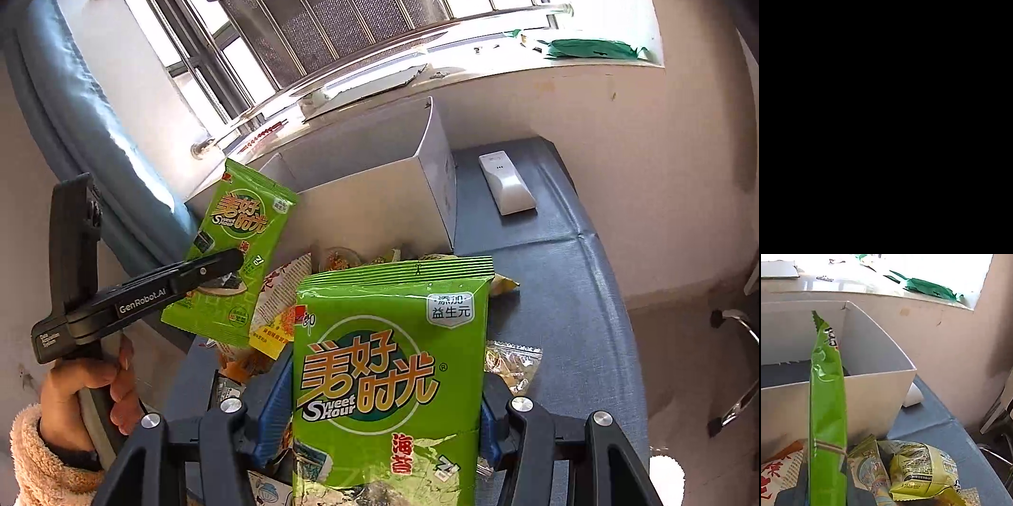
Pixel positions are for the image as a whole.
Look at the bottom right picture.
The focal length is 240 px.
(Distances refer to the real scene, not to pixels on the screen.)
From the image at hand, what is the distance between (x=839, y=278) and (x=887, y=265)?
285 mm

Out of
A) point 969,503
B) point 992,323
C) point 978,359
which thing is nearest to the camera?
point 969,503

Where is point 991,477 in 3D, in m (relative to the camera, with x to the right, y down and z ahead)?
(0.186, 0.153, 0.350)

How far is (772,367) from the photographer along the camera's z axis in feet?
1.249

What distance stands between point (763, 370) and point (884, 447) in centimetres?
24.6

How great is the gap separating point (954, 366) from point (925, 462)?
64.2 centimetres

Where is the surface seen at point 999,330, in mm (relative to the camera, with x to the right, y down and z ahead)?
(467, -206, 870)

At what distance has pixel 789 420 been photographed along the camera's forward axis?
8.59 inches

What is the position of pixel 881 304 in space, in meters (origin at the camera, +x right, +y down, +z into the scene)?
(-0.007, -0.171, 0.516)

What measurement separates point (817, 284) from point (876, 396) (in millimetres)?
319

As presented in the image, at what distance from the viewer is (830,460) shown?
95 mm

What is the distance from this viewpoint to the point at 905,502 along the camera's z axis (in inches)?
10.35

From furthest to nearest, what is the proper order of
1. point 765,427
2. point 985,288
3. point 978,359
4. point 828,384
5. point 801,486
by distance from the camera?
1. point 978,359
2. point 985,288
3. point 765,427
4. point 828,384
5. point 801,486

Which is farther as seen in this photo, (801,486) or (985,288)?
(985,288)

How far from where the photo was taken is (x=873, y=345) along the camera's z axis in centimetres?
35.2

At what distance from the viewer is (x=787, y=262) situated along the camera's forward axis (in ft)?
1.862

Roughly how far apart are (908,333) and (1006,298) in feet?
1.497

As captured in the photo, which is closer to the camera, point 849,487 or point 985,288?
point 849,487

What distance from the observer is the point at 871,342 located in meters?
0.356

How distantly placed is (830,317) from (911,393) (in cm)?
19.4

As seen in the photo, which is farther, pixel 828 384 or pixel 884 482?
pixel 884 482

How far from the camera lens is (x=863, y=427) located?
0.983ft

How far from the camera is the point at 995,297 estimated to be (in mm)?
728
